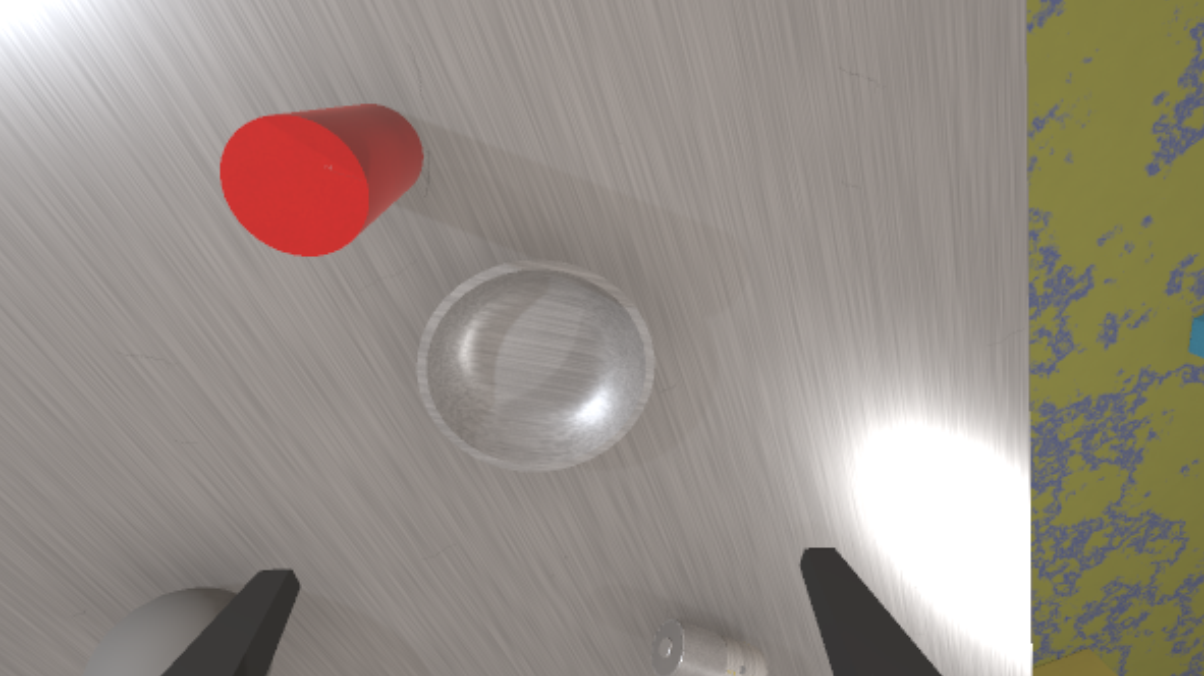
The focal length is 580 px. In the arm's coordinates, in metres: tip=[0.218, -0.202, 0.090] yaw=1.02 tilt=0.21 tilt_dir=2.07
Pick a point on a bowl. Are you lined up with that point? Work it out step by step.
Bowl: pixel (534, 365)
Spot straight below the gripper: (539, 352)
Error right in the image ≈ -0.002 m
Error up in the image ≈ -0.005 m
Image right, in the arm's axes = (cos(yaw), sin(yaw)) = (cos(1.02), sin(1.02)) = (0.523, 0.852)
Image up, in the arm's axes = (-sin(yaw), cos(yaw)) = (-0.852, 0.523)
Move = error right × image right + error up × image up = -0.002 × (0.523, 0.852) + (-0.005) × (-0.852, 0.523) = (0.003, -0.004) m
Target = tip + move = (0.218, -0.202) + (0.003, -0.004) = (0.221, -0.206) m
Length of the move = √(0.003² + (-0.004)²) = 0.005 m
Lined up (within 0.02 m)? 0.005 < 0.02, so yes
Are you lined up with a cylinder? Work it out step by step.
Cylinder: pixel (318, 174)
Spot straight below the gripper: (539, 352)
Error right in the image ≈ -0.038 m
Error up in the image ≈ 0.070 m
Image right, in the arm's axes = (cos(yaw), sin(yaw)) = (cos(1.02), sin(1.02)) = (0.523, 0.852)
Image up, in the arm's axes = (-sin(yaw), cos(yaw)) = (-0.852, 0.523)
Move = error right × image right + error up × image up = -0.038 × (0.523, 0.852) + 0.070 × (-0.852, 0.523) = (-0.080, 0.004) m
Target = tip + move = (0.218, -0.202) + (-0.080, 0.004) = (0.138, -0.198) m
Length of the move = √((-0.080)² + 0.004²) = 0.080 m
Lined up (within 0.02 m)? 0.080 ≥ 0.02, so no
